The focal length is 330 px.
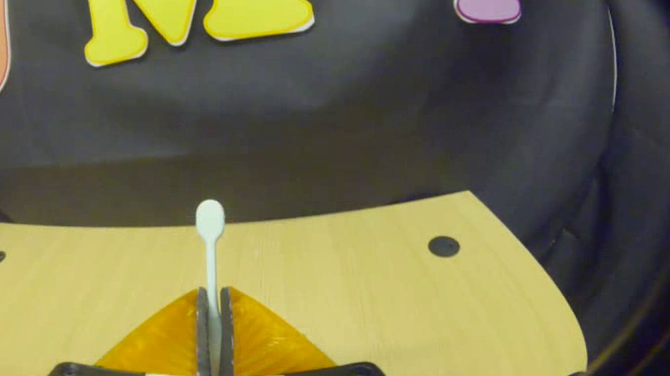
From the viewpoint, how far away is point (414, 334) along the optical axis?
0.351m

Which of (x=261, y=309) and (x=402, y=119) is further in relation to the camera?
(x=402, y=119)

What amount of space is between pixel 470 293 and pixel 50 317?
1.956ft

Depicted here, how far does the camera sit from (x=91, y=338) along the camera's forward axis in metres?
0.281

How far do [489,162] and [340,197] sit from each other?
1.009ft

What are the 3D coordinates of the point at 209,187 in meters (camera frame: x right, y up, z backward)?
(-0.204, 0.000, -0.496)

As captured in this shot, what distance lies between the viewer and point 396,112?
1.557 feet

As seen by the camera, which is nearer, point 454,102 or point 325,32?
point 325,32

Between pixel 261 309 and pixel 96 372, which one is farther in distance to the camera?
pixel 261 309

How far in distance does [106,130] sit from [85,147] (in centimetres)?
5.8

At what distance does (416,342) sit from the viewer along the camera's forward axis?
0.338 m

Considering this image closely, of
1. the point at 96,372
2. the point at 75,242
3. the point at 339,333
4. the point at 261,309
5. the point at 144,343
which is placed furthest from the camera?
the point at 75,242

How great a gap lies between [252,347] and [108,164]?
1.621 feet

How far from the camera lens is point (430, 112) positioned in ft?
1.584

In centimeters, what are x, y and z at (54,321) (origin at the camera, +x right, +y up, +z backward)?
(-36.1, -24.0, -28.3)

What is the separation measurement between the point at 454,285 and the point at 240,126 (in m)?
0.411

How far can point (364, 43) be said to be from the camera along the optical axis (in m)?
0.402

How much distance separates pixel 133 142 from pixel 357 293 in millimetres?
425

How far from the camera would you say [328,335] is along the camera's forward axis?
352 mm

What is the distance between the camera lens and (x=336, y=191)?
0.548 m

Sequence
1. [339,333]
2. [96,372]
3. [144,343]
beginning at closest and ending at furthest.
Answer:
[96,372]
[144,343]
[339,333]

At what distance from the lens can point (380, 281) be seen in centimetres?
43.2

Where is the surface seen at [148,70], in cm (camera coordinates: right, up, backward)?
(-26.0, 19.5, -37.3)
